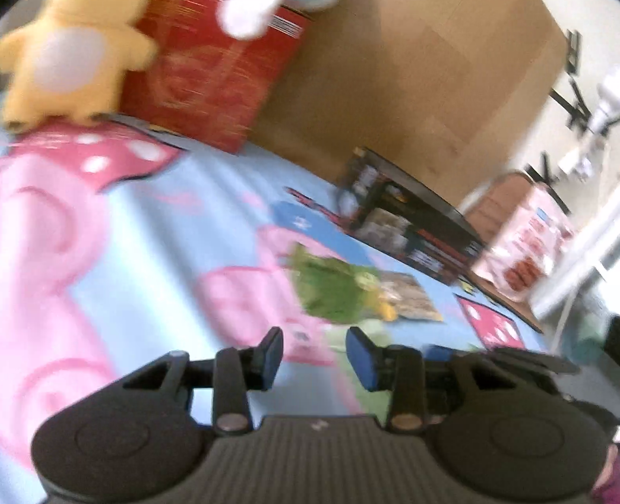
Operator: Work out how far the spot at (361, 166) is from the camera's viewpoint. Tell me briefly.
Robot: I'd estimate 35.1 centimetres.
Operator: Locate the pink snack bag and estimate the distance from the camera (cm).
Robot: (528, 247), 45.3 centimetres
